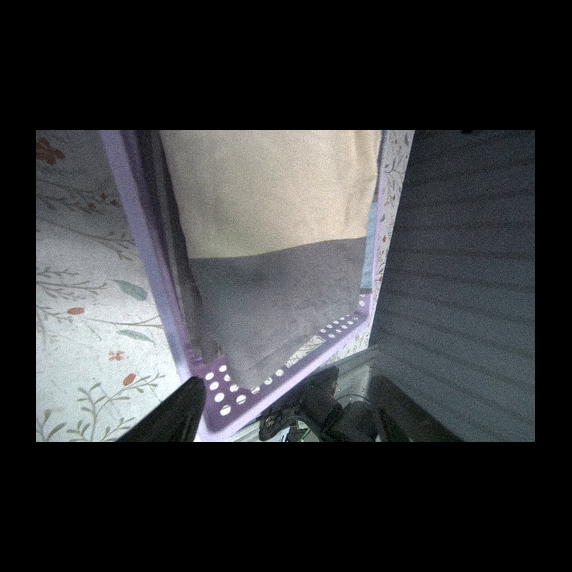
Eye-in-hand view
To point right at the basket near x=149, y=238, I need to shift 2.7 in left and 2.7 in up.
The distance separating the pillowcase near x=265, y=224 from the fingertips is 3.8 in.
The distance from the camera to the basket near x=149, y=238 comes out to 3.5 in.
